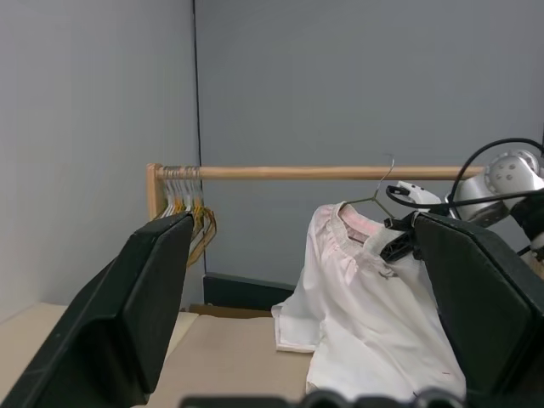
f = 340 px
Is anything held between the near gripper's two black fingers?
No, the near gripper's fingers are open with nothing clearly held between them.
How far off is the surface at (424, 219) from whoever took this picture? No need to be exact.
0.10 m.
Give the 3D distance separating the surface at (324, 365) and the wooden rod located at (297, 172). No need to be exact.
0.35 m.
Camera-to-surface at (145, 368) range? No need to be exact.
0.07 m.
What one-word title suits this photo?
Laundry
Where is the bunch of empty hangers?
The bunch of empty hangers is on the left end of the wooden rod.
